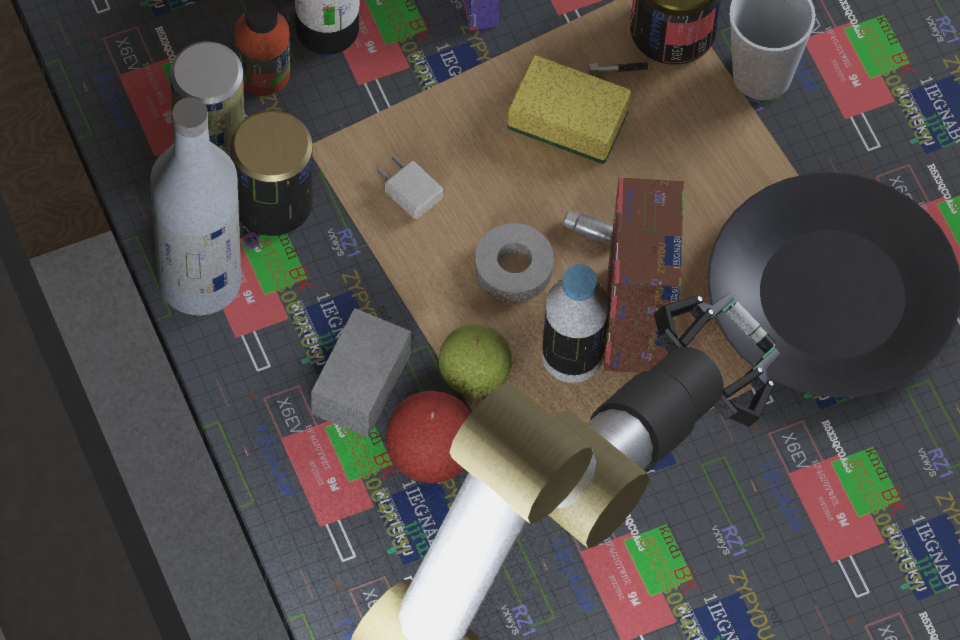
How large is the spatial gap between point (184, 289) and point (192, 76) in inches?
7.61

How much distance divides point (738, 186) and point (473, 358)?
0.331 m

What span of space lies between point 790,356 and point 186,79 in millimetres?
601

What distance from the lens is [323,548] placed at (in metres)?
3.945

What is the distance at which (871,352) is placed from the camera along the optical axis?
159.27 inches

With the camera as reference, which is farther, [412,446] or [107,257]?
[107,257]

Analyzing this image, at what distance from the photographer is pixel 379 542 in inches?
155.47

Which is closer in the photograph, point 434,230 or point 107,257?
point 434,230

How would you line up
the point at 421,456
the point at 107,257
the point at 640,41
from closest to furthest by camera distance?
the point at 421,456
the point at 640,41
the point at 107,257

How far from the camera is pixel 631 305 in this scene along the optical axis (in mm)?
3919

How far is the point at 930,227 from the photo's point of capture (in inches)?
160.90

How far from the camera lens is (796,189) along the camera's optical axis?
4.104 metres

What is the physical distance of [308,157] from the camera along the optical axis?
400.5 centimetres

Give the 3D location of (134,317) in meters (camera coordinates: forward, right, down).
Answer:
(4.925, -0.382, -0.003)

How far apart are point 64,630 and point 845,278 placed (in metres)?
0.787

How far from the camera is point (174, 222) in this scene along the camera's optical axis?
3.901 meters

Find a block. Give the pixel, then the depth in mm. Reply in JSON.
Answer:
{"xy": [361, 372], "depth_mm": 3974}

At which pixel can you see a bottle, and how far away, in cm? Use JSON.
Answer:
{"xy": [263, 48], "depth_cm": 408.8}

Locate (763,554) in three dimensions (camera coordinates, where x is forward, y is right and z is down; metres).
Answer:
(3.955, 0.252, 0.208)
